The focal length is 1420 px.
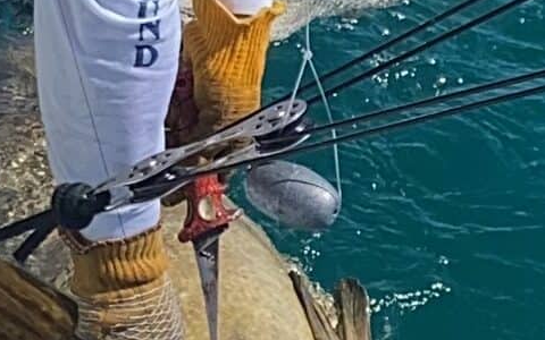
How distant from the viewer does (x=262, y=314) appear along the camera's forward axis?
4341 mm

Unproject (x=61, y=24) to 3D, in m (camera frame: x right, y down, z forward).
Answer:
(-0.48, -0.33, 3.26)

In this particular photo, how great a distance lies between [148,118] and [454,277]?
7.93ft

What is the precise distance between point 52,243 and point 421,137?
200cm

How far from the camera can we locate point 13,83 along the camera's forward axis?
549 cm

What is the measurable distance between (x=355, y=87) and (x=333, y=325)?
1.82 meters

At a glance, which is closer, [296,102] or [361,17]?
[296,102]

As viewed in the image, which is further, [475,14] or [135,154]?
[475,14]

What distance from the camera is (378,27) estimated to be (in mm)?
6459

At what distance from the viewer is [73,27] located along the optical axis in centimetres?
324

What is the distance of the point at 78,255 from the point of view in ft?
11.7

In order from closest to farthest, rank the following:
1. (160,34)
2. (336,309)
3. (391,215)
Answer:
(160,34) < (336,309) < (391,215)

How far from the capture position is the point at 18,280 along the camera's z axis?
360 cm

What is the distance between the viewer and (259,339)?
4229mm

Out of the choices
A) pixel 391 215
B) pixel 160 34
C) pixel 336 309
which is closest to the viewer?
pixel 160 34

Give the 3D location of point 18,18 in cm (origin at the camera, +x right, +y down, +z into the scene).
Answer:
(-106, -63, 598)

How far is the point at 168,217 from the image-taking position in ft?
15.3

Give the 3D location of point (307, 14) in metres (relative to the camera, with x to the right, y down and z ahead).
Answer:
(0.15, -0.65, 6.01)

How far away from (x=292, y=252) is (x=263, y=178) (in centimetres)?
190

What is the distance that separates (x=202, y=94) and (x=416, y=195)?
2.10 m

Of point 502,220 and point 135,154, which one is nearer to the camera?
point 135,154

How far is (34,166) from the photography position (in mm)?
5010

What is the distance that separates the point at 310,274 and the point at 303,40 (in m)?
1.33
